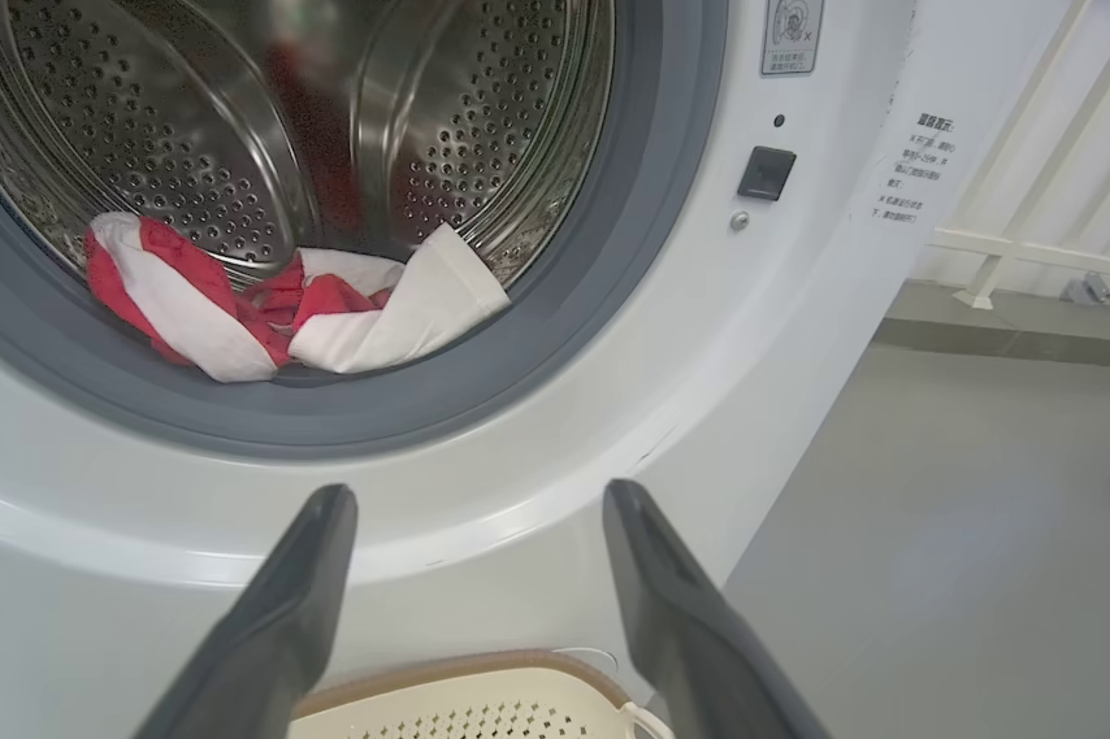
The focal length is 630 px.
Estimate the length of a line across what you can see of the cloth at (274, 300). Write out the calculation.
Real size ≈ 20.4 cm
Endpoints: (94, 294), (500, 309)
Size in pixels = √((500 - 94)² + (309 - 294)²) = 406 px
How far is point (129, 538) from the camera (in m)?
0.329
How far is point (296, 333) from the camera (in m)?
0.345
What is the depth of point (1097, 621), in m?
0.792
